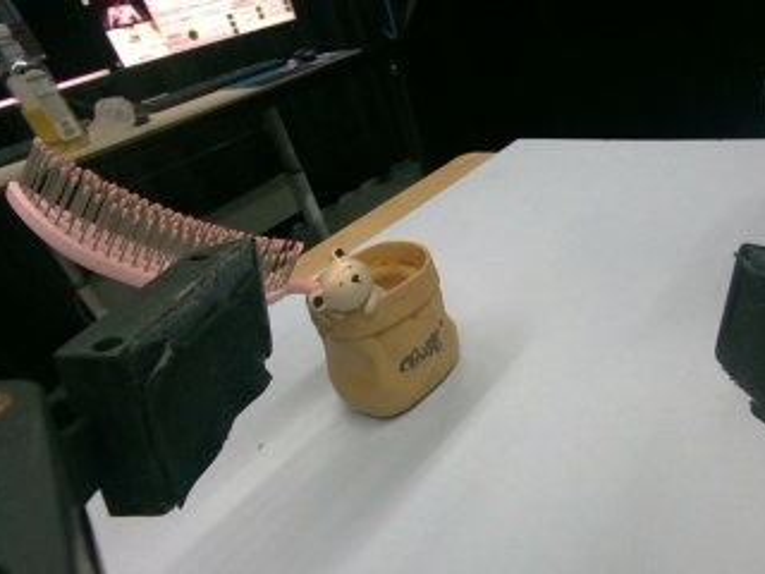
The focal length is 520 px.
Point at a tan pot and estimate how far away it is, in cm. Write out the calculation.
Position in the image: (390, 347)
Edge pixels: (325, 350), (443, 310)
Span in pixels = sqrt((443 - 325)^2 + (350 - 310)^2) = 125 px
Real span ≈ 7.2 cm
Depth = focal length * real span / span in pixels = 520 * 7.2 / 125 = 30.0 cm
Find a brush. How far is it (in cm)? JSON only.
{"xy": [108, 230], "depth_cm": 20.8}
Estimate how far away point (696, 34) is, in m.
0.93
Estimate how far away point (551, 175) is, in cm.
56.7
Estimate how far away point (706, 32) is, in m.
0.91
